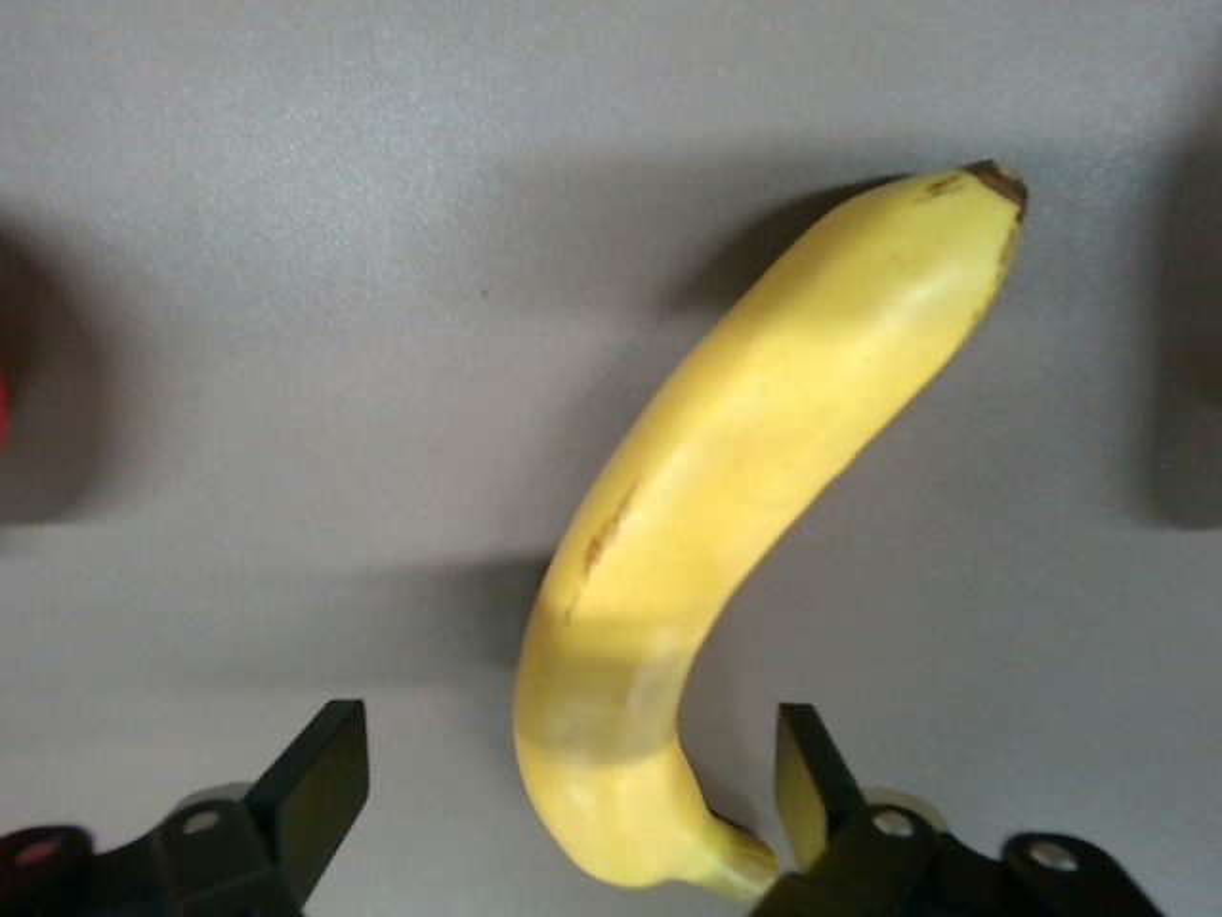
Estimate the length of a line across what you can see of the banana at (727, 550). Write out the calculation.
Physical span ≈ 16.6 cm
Endpoints: (603, 879), (863, 193)
Span in the image = sqrt((863 - 603)^2 + (879 - 193)^2) = 734 px
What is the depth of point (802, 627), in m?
0.192
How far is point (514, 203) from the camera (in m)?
0.159
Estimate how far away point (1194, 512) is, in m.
0.179
